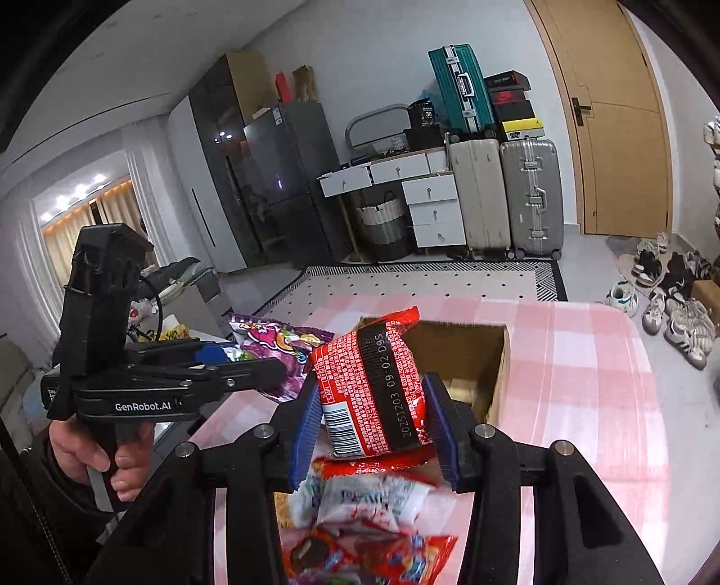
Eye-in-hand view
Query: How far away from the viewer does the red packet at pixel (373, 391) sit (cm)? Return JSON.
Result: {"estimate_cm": 11}
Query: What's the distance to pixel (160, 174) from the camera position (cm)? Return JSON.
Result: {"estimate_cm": 236}
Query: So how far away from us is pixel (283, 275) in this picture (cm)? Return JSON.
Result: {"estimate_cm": 253}
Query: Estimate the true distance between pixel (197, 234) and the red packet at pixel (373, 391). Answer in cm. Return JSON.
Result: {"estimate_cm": 376}
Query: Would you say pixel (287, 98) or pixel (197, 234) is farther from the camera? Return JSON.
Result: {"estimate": "pixel (197, 234)"}
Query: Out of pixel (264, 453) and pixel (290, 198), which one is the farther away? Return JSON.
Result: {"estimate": "pixel (290, 198)"}
